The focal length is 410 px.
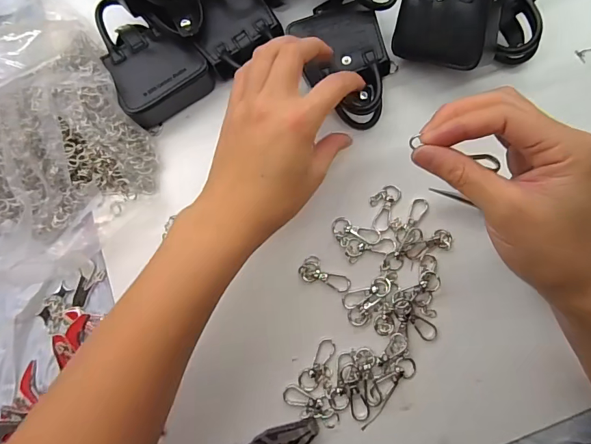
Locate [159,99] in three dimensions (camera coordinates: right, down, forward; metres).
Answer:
(-0.109, -0.101, 0.335)

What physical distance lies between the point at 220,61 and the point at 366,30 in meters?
0.123

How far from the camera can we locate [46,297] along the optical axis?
1.201ft

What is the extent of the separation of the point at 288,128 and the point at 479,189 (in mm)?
119

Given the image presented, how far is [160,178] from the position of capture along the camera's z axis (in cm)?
36.1

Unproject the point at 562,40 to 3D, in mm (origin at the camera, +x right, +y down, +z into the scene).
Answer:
(237, -160, 328)

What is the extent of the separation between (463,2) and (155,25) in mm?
244

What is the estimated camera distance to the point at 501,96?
21.0 cm

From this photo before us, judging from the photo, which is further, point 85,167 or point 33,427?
point 85,167

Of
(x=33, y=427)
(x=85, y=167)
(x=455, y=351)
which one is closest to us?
(x=33, y=427)

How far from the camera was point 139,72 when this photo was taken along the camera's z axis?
1.098ft

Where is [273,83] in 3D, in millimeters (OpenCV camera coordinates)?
(-14, -92, 266)

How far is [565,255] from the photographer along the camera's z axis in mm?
200

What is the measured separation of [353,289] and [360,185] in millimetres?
84

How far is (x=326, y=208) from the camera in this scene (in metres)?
0.341

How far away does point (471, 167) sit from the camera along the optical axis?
207 mm

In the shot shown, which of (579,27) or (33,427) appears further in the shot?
(579,27)

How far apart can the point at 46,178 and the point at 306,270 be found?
0.228 metres

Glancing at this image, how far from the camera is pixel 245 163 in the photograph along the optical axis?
0.260 metres

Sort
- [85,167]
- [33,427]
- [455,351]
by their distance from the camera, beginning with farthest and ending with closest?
1. [85,167]
2. [455,351]
3. [33,427]

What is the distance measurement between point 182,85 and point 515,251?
0.275 meters

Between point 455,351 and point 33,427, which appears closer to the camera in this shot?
point 33,427

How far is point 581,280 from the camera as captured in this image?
20.9cm
